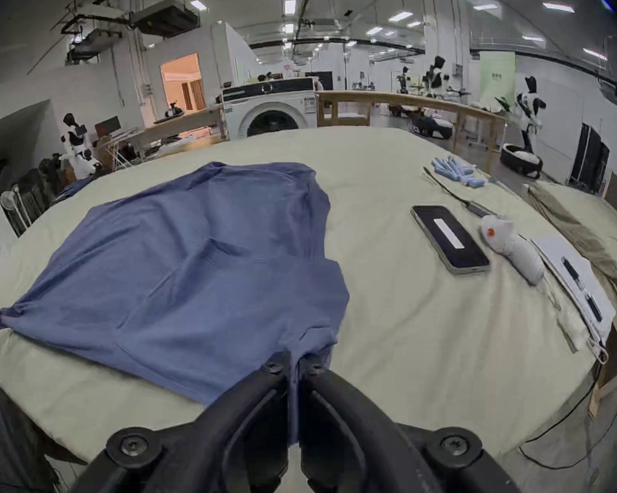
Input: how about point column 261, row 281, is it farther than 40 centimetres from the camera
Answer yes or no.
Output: No
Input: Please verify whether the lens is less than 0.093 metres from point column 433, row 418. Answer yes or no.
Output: No
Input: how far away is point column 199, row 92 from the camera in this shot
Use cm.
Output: Approximately 468.5 centimetres
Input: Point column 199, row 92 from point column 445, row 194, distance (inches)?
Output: Approximately 263.8 inches
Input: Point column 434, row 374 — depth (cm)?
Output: Approximately 14.6 centimetres
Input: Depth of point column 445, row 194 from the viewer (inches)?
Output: Approximately 15.4 inches
